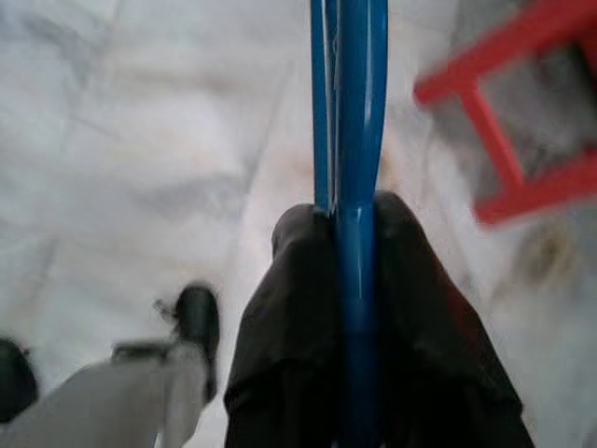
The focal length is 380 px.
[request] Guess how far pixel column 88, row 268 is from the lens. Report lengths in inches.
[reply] 23.4
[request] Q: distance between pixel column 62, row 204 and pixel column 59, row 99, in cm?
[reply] 17.2
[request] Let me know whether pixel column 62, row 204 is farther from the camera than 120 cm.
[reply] No
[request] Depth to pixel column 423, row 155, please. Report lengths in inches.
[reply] 28.8
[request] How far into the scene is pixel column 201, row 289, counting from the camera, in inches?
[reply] 24.1
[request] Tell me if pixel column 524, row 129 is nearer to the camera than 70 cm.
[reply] No
